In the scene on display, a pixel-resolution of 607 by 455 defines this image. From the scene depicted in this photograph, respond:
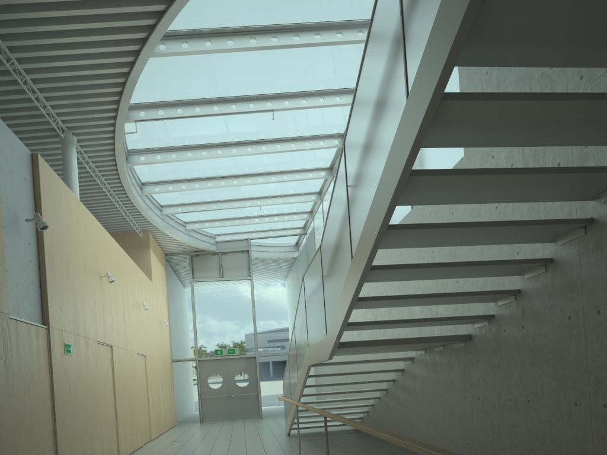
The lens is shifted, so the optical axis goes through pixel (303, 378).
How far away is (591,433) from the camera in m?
3.66

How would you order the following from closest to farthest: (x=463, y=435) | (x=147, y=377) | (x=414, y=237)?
(x=414, y=237) → (x=463, y=435) → (x=147, y=377)

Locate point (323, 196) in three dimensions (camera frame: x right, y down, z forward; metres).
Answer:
(0.53, -4.88, 13.50)

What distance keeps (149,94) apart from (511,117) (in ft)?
23.5

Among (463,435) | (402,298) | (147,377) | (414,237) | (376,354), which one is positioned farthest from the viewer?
(147,377)

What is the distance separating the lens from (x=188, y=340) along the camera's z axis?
16.7 meters

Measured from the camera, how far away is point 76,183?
777 cm

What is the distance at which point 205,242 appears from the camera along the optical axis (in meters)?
16.3

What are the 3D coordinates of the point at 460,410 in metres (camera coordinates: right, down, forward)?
(1.82, 0.38, 5.83)

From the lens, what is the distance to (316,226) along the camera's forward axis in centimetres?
1505

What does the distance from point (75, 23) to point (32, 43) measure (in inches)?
24.6

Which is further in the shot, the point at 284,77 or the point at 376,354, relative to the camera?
the point at 376,354

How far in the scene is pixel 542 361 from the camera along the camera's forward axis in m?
4.19

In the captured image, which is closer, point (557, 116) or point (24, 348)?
point (557, 116)

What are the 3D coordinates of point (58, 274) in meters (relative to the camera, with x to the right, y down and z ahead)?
(-3.11, -1.32, 6.38)

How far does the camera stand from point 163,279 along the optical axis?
15878mm

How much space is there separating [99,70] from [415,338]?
206 inches

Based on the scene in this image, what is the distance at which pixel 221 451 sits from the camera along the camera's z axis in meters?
9.25

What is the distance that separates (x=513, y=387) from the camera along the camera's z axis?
468 cm

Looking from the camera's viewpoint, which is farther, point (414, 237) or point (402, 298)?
point (402, 298)

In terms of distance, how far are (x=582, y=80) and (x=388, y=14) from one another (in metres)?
1.63

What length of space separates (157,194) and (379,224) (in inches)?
418

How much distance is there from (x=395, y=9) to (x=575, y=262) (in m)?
2.14
